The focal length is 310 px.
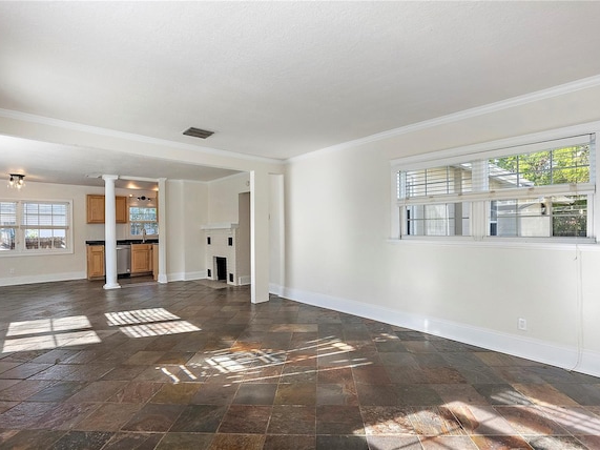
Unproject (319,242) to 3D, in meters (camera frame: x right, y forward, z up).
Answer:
(0.33, 5.11, -0.28)

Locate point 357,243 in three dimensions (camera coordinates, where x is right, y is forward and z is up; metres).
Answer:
(0.84, 4.51, -0.26)

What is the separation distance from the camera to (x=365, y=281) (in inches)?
174

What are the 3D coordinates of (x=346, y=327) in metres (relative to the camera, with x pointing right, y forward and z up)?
(0.59, 3.97, -1.30)

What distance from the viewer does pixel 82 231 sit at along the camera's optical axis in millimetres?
8479

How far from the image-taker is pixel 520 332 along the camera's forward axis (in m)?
3.01

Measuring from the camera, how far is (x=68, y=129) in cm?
359

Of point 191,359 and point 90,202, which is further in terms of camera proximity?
point 90,202

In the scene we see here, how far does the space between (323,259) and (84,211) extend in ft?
23.3

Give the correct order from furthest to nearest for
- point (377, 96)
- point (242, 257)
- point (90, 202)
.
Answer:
point (90, 202), point (242, 257), point (377, 96)

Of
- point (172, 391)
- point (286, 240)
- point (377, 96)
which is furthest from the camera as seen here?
point (286, 240)

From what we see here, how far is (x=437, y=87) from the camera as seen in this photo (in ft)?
9.10

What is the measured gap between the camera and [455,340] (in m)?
3.44

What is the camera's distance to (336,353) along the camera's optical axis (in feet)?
10.3

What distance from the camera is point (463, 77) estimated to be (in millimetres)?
2574

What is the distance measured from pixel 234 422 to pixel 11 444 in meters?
1.31

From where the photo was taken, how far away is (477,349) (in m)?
3.19

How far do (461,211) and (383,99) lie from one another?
156 centimetres

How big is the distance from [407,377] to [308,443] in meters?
1.14

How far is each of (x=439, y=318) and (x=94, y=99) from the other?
14.0 feet

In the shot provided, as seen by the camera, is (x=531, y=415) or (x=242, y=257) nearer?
(x=531, y=415)

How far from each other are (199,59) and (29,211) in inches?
324

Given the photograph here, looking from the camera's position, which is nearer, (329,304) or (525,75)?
(525,75)
